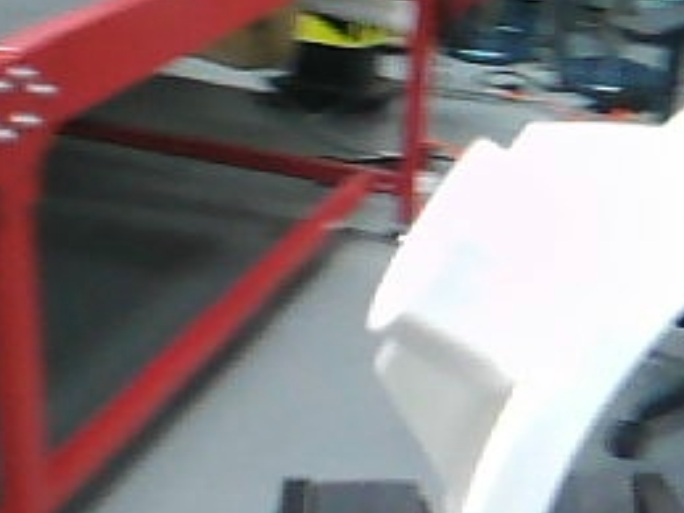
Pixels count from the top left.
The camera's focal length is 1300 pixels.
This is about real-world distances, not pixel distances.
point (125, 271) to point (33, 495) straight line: 1.08 metres.
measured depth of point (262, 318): 2.48 metres.
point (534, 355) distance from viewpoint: 0.10 metres.
